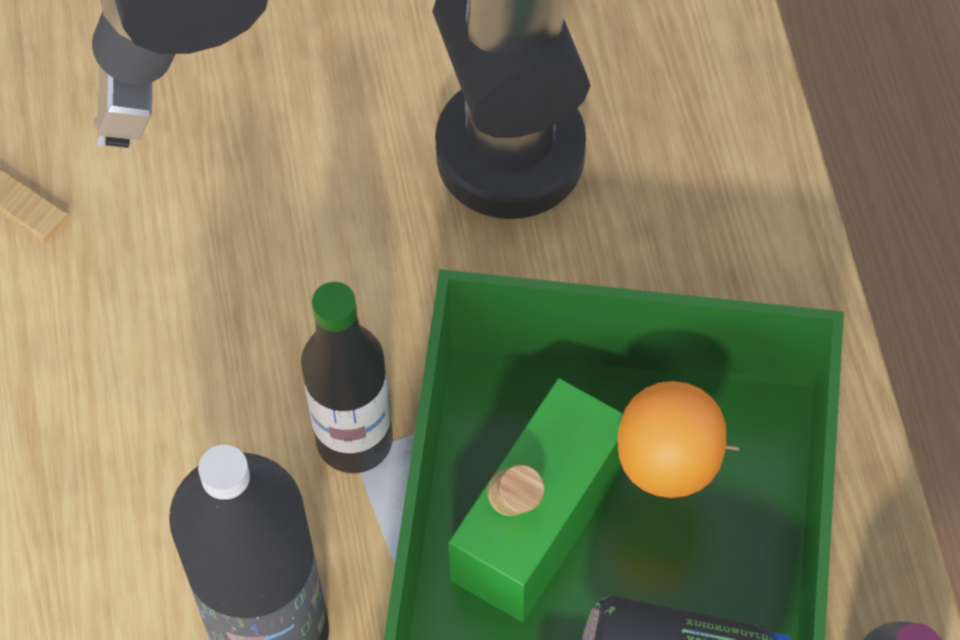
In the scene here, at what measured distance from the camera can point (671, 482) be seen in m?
1.592

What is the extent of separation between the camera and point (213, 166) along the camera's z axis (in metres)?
1.847

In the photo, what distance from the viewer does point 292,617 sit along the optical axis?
5.045ft

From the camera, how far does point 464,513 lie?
170.3cm

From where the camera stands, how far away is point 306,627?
62.05 inches

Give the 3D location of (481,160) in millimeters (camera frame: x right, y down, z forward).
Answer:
(1, -128, 1802)

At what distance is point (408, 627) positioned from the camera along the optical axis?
1.637m

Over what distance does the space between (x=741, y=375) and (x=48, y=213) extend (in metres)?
0.572

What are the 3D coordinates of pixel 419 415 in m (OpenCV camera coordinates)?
(-0.043, 0.069, 1.612)

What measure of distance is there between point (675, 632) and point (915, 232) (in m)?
1.328

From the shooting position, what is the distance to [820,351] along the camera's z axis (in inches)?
66.58

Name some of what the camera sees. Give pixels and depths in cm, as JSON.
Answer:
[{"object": "bottle", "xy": [346, 384], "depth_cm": 158.9}]

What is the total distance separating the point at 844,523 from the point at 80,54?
0.749 m

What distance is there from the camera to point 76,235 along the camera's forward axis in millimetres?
1819

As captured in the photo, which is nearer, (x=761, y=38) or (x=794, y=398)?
(x=794, y=398)

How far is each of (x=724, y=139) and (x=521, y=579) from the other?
45.7cm

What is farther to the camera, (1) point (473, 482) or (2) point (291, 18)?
(2) point (291, 18)

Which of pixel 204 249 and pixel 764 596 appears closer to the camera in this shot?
pixel 764 596
